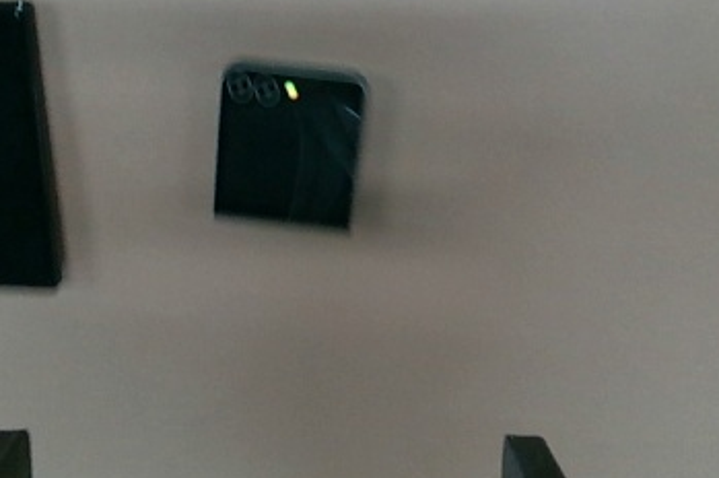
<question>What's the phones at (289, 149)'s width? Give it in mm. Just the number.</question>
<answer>69</answer>
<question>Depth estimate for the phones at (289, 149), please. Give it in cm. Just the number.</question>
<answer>39.5</answer>
